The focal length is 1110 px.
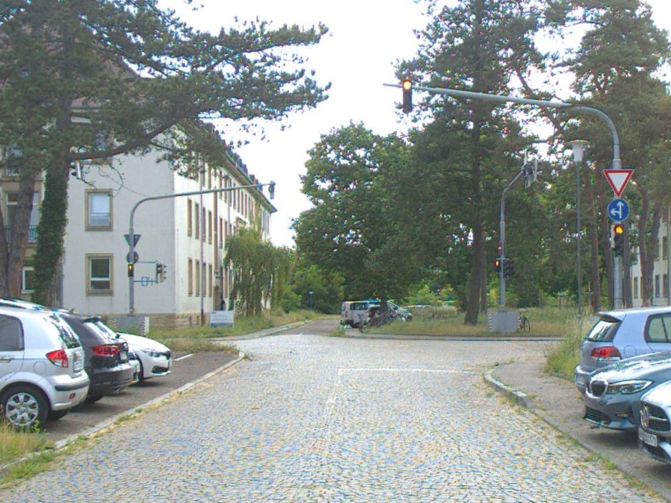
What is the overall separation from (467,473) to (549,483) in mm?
812

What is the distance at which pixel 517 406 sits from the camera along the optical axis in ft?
56.8

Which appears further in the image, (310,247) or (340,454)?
(310,247)

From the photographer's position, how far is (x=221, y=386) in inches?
902

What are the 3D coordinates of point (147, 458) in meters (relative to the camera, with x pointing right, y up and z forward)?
(-1.93, -2.04, 11.56)

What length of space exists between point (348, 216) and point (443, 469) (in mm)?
59582

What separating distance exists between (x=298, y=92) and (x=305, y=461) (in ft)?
77.7

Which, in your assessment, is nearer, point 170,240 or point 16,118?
point 16,118

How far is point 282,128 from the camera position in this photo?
113 feet

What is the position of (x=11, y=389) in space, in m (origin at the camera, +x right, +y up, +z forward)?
(-4.07, -1.67, 14.35)

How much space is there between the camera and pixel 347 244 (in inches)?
2825

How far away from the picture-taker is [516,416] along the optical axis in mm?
15854

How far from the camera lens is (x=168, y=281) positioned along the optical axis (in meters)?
63.3

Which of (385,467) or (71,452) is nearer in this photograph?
(385,467)

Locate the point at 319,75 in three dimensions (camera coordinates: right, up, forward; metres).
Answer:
(-0.45, 5.07, 33.84)

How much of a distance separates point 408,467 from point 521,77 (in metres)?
49.2

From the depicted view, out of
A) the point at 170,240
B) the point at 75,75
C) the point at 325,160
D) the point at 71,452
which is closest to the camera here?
the point at 71,452

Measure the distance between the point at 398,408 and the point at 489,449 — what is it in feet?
16.5

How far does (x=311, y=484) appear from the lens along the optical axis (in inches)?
373

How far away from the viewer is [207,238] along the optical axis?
76146 mm

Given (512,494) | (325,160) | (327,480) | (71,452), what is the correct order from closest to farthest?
(512,494)
(327,480)
(71,452)
(325,160)

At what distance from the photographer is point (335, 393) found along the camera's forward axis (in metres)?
19.8

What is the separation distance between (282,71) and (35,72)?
780cm
